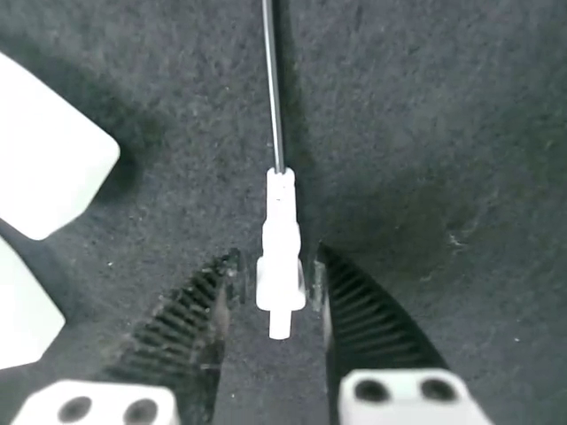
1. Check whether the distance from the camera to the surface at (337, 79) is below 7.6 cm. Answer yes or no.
No
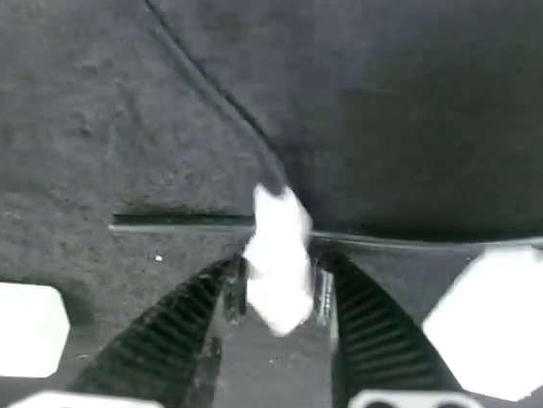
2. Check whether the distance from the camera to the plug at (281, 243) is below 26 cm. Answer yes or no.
Yes
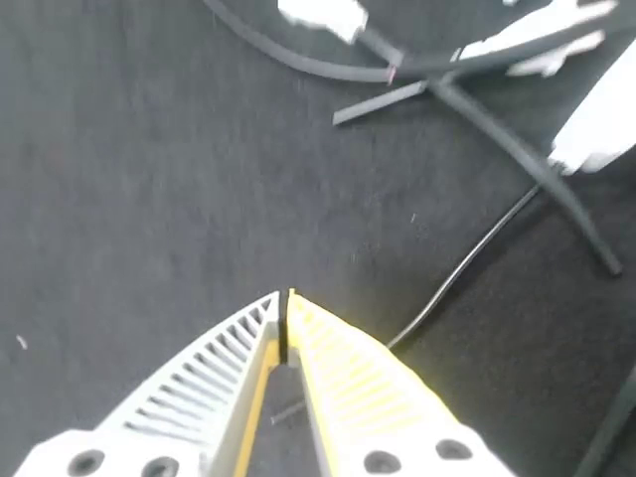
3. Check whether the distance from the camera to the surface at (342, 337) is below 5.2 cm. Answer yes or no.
No
